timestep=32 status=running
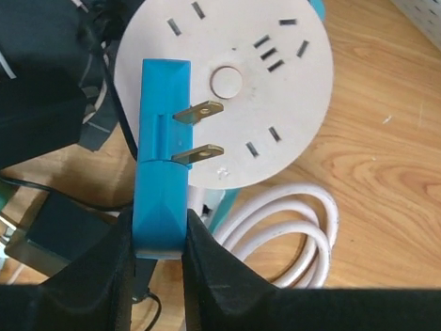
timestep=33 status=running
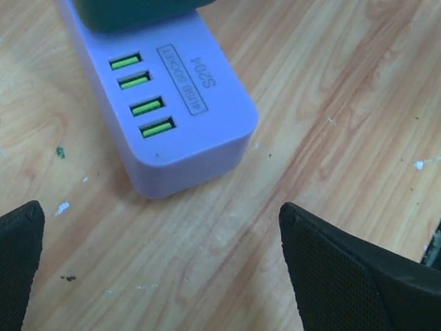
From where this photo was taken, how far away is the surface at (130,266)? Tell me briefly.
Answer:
The camera is 164 millimeters from the surface at (130,266).
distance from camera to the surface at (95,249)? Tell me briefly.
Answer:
Around 164 millimeters.
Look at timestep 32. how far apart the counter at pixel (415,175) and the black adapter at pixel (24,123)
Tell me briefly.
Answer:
I'd say 247 millimeters.
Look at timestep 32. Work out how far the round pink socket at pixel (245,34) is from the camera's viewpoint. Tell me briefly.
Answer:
It's roughly 181 millimeters from the lens.
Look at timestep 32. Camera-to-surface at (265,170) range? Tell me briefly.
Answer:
200 millimeters or so.
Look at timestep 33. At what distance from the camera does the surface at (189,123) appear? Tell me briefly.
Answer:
Maybe 143 millimeters.
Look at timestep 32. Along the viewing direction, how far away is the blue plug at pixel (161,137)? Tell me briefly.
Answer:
It's 122 millimeters away.
